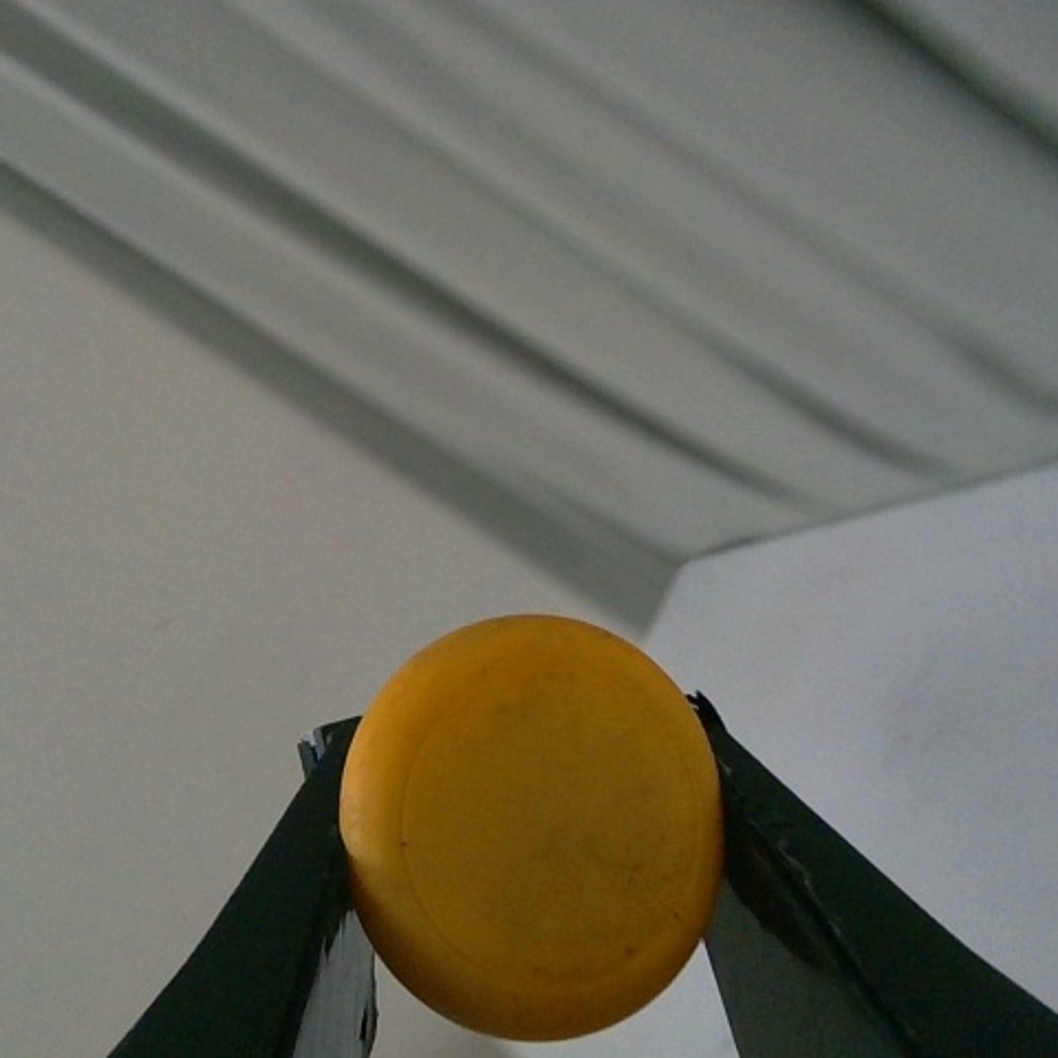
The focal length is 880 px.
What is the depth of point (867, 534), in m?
0.65
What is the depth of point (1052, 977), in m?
0.36
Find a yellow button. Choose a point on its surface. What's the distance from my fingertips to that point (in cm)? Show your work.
Where the fingertips would meet: pixel (487, 737), depth ≈ 10.0 cm
Yellow button: pixel (532, 803), depth ≈ 8.1 cm
Ahead = object depth - fingertip depth = 8.1 - 10.0 = -1.9 cm
Right of the fingertips ≈ 0.3 cm
Down from the fingertips ≈ 0.2 cm
Distance = √(ahead² + right² + down²) = √((-1.9)² + 0.3² + 0.2²) = 1.9 cm
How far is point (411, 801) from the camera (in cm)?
8.0
